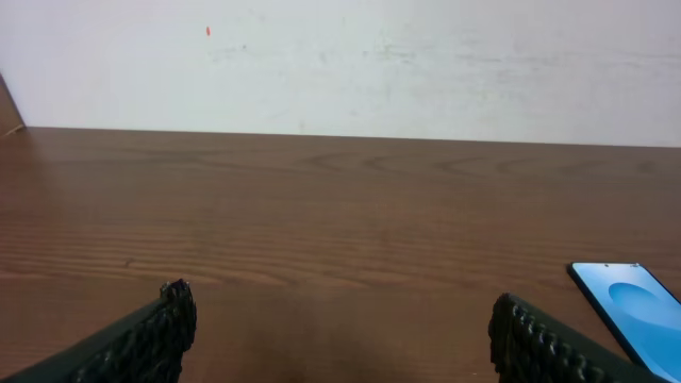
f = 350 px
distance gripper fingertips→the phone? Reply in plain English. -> 13.1 in in a straight line.
